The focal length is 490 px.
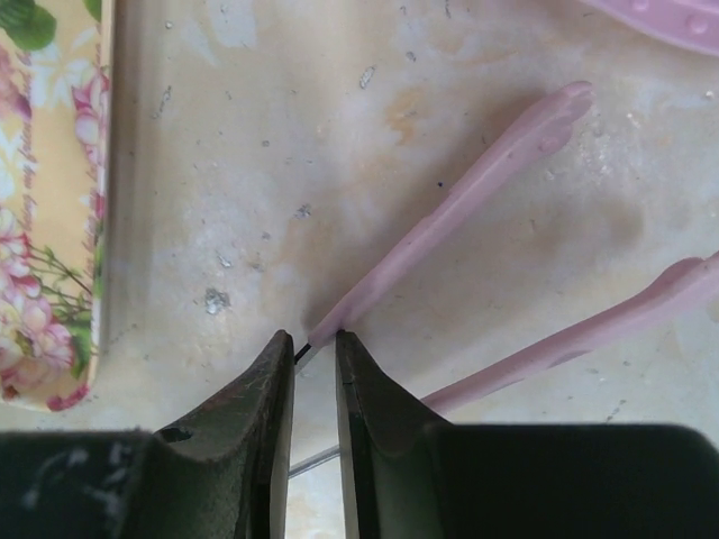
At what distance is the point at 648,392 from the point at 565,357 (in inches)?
1.12

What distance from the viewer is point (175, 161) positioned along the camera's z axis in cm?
14.8

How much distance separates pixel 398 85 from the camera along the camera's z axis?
0.136m

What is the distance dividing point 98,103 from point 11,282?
0.073 m

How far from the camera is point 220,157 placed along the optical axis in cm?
14.7

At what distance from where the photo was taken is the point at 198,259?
15.7 centimetres

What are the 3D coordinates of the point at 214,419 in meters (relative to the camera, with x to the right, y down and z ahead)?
(-0.024, 0.025, 0.079)

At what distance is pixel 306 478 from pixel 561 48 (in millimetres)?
160

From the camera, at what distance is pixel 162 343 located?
167mm

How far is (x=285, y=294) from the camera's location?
0.157 meters

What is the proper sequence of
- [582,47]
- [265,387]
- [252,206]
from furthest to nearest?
[252,206] → [582,47] → [265,387]

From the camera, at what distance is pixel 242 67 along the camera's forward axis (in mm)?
139

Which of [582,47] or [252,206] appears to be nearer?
[582,47]

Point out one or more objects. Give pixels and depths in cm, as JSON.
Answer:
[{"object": "pink-handled utensil", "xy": [463, 191], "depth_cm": 14.2}]

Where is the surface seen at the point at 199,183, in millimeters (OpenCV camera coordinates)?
(-50, -27, 150)

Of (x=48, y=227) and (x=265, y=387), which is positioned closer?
(x=265, y=387)

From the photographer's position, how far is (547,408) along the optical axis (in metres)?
0.159

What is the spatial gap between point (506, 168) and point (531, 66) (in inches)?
1.07
